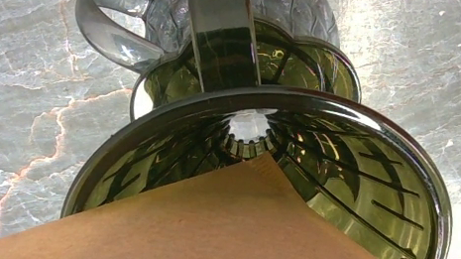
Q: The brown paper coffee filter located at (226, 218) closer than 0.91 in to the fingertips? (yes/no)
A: no
